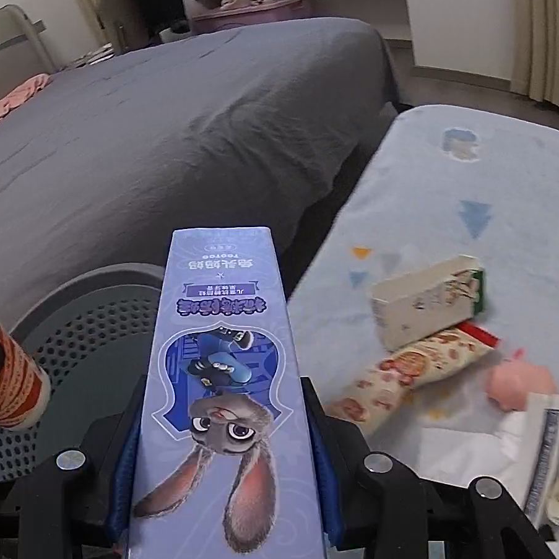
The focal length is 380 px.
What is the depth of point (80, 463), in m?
0.072
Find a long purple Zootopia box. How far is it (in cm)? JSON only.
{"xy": [226, 540], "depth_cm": 7.0}
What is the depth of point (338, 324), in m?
0.269
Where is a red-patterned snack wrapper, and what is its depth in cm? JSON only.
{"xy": [433, 359], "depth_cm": 19.9}
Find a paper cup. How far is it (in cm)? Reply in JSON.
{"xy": [13, 398], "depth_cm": 19.6}
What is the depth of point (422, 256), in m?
0.283
